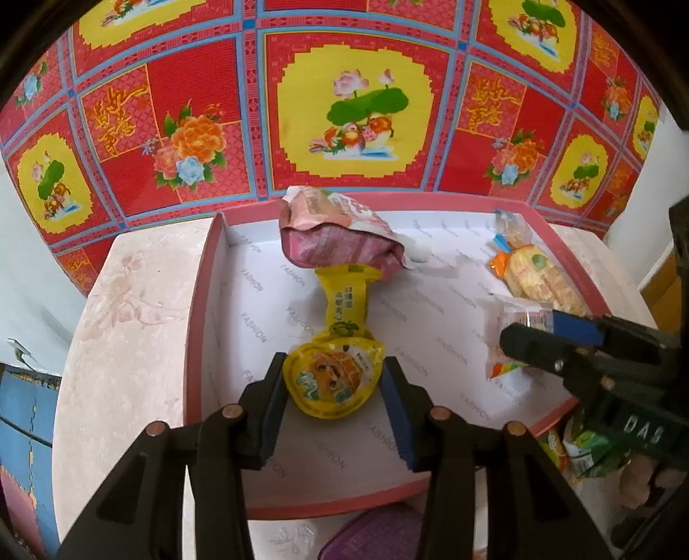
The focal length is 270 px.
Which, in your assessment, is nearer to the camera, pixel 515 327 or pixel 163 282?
pixel 515 327

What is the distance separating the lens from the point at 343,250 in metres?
0.124

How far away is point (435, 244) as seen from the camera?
193 millimetres

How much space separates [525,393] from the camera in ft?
0.387

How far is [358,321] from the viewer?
0.122m

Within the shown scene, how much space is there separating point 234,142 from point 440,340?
0.634 ft

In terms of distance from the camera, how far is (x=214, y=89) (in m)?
0.123

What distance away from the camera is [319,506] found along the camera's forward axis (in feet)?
0.222

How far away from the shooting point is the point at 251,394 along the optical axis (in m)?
0.086

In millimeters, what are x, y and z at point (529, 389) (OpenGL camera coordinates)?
(119, -59, -120)

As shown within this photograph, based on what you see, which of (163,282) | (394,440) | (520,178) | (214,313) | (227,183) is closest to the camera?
(394,440)

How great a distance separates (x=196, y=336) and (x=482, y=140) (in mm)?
257

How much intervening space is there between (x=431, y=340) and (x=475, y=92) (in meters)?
0.195

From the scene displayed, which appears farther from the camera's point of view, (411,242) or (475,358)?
(411,242)

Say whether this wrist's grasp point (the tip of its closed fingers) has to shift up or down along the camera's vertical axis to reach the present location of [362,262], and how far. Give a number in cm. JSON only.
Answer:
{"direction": "up", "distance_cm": 5.0}

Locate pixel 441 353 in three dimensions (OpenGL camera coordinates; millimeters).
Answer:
(60, -34, -135)

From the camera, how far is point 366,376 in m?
0.108

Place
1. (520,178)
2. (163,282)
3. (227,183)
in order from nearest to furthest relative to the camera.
(163,282), (227,183), (520,178)

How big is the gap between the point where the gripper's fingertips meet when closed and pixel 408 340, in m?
0.044

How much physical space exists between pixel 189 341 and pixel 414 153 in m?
0.207

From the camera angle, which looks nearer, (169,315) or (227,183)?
(169,315)

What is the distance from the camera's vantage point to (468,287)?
0.546 feet

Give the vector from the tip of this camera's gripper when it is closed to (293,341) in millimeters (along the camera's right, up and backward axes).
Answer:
(-21, 10, -5)

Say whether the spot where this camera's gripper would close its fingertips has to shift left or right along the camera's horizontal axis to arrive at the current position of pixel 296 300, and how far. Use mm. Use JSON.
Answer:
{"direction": "left", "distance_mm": 22}

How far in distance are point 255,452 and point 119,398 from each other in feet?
0.363

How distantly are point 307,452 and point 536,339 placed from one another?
12.0cm

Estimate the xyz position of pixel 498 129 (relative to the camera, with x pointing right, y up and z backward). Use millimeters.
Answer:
(146, 146, -166)
